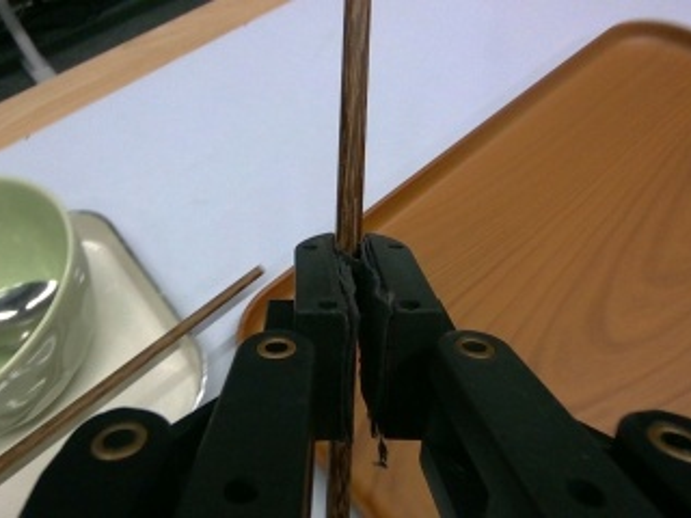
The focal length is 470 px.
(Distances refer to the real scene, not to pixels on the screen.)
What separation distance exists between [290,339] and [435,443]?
0.030 metres

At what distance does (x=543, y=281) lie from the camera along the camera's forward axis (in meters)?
0.237

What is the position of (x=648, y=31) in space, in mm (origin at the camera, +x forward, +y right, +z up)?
(353, 215, 163)

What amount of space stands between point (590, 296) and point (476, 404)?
19.6 centimetres

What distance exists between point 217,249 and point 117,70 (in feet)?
0.826

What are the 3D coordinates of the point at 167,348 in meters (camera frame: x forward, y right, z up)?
(0.219, -0.086, -0.043)

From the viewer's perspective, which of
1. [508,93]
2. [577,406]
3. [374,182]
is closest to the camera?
[577,406]

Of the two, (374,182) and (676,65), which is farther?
(676,65)

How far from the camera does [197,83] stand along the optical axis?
34.7 cm

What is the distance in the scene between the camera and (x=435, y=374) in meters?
0.075

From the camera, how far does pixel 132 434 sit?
0.058 m

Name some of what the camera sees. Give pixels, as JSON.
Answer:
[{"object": "dark wooden chopstick", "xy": [350, 130]}]

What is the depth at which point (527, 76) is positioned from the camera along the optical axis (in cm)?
34.1

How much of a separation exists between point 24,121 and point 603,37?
44.4cm

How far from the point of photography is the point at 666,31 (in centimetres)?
35.0

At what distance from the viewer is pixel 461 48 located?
36.4cm

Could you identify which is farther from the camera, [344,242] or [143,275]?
[143,275]

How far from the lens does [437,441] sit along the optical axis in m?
0.078
